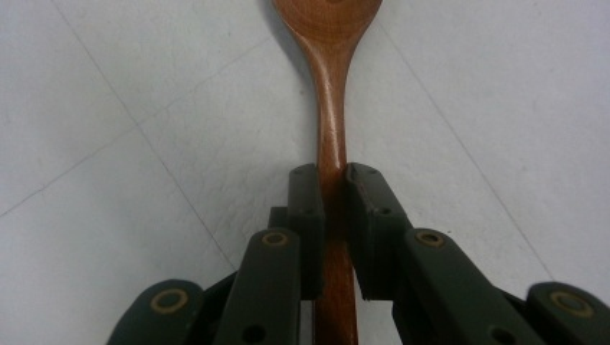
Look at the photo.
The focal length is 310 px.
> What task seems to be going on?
The gripper seems to be grasping a spoon by its handle.
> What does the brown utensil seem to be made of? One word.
Wood
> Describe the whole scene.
A dark, two-fingered gripper is closed around the handle of a brown wooden spoon. The spoon's bowl is partly cut off at the top of the photo. Behind it is a pale surface crossed by thin straight lines.
> Please compare the spoon @ <330, 86> and the surface at <228, 16> and say which is nearer to the camera. Use a full sentence.
Between the spoon @ <330, 86> and the surface at <228, 16>, the one that comes first in depth is the spoon @ <330, 86>.
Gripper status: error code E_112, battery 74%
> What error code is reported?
E_112
